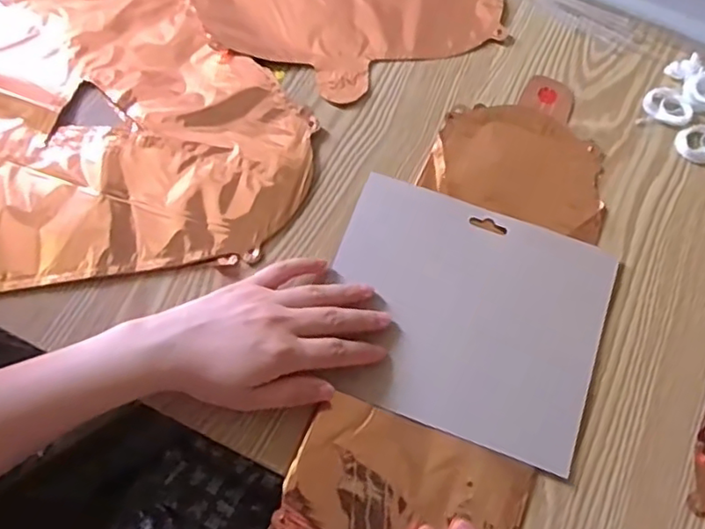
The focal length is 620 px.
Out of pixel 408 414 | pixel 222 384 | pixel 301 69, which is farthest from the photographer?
pixel 301 69

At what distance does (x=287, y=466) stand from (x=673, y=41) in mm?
466

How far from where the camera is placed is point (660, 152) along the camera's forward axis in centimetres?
48.9

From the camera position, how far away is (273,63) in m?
0.510

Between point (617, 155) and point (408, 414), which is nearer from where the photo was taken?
point (408, 414)

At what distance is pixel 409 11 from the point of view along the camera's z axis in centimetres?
53.4

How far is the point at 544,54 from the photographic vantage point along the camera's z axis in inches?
20.49

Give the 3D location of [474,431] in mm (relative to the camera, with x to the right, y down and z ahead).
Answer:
(81, 111, 411)

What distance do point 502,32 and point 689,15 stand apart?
16.6 centimetres

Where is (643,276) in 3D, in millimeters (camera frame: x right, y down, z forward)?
(212, 9, 452)

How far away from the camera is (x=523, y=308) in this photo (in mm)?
438

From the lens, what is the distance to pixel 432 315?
0.435m

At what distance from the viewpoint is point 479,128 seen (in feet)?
1.599

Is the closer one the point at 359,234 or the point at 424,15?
the point at 359,234

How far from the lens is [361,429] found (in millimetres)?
410

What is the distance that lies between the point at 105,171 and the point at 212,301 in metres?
0.153

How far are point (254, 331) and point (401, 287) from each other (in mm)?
115

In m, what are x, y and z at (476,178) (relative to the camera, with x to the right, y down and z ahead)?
(0.094, -0.065, 0.470)

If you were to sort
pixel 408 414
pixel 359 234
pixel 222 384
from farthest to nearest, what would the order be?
pixel 359 234 → pixel 408 414 → pixel 222 384

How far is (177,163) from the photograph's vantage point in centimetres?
47.2

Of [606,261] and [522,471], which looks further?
[606,261]

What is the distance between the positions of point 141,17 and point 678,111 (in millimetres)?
446
